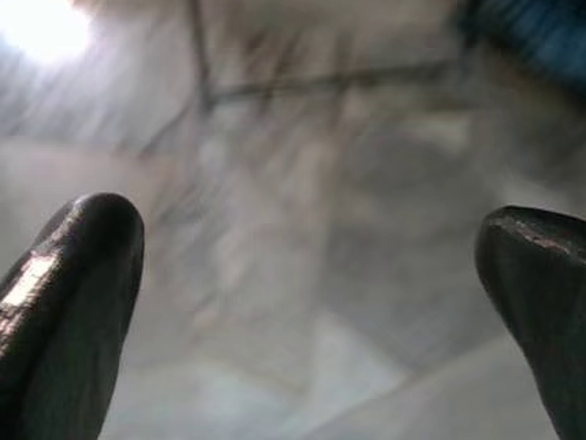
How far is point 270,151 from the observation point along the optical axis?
3.313 ft

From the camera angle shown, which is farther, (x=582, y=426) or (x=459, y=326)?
(x=459, y=326)

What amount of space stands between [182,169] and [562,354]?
3.052 feet

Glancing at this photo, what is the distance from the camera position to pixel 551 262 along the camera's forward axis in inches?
3.18

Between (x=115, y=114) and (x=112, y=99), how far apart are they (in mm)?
46

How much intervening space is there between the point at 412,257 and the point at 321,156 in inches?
9.87

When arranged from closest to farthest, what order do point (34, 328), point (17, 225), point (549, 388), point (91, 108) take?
point (34, 328)
point (549, 388)
point (17, 225)
point (91, 108)

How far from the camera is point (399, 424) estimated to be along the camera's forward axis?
774 mm

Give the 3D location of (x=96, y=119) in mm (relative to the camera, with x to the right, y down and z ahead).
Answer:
(-372, -189, 1037)

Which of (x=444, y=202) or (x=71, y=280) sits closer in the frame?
(x=71, y=280)

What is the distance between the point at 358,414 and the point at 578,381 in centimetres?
74.2

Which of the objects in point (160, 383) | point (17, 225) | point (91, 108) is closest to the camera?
point (160, 383)

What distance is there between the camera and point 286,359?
0.80 metres

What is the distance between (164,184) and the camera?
3.129 feet

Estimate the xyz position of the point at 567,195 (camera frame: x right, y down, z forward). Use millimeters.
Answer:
(489, -44, 988)

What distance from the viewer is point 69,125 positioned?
1023mm

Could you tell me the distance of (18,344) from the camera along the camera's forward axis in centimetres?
6.1

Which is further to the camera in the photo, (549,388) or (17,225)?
(17,225)

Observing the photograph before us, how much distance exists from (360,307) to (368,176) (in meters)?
0.26

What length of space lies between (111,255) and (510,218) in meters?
0.07

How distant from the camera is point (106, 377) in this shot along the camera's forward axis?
0.283 ft

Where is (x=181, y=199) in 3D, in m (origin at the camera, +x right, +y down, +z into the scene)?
(-0.189, -0.034, 0.937)

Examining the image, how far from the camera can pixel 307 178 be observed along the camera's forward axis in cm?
97.6
